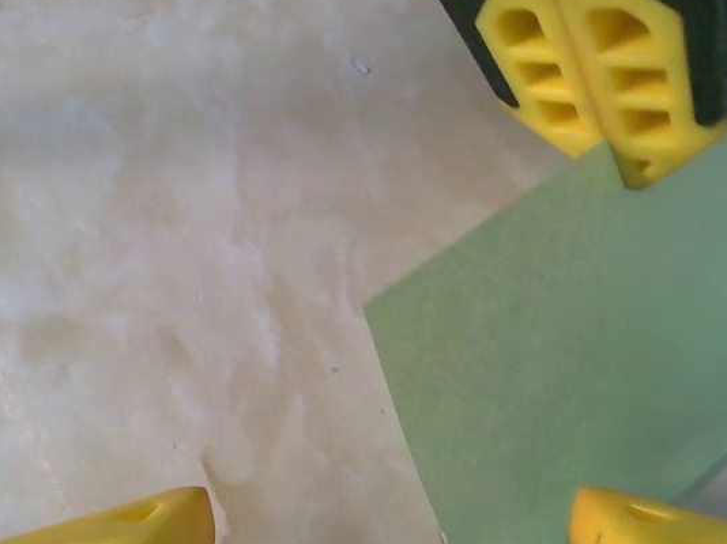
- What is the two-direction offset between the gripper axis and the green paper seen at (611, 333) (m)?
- right by 0.054 meters, up by 0.011 meters
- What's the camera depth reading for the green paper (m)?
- 0.131 meters
